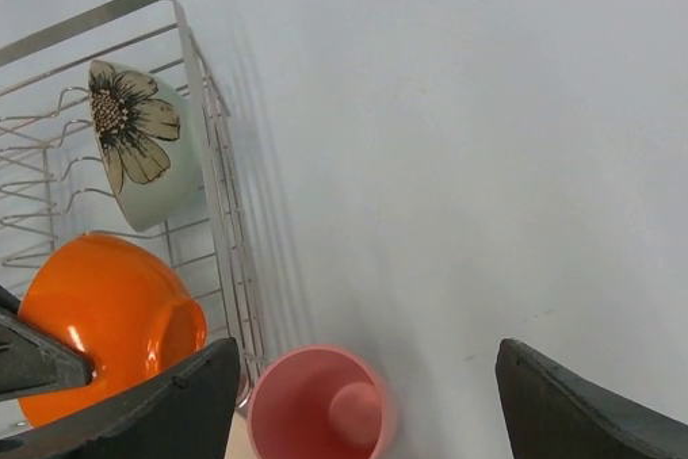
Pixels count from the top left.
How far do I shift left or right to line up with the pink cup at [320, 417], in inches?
left by 1.2 inches
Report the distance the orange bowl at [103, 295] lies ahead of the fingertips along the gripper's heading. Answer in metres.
about 0.069 metres
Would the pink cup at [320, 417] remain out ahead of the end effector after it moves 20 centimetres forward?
no
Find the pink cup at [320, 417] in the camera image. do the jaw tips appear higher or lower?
higher
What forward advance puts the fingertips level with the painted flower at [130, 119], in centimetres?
about 20.6 centimetres
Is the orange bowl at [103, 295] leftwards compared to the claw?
yes
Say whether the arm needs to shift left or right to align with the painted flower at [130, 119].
left
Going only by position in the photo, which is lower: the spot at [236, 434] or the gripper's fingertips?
the spot at [236, 434]
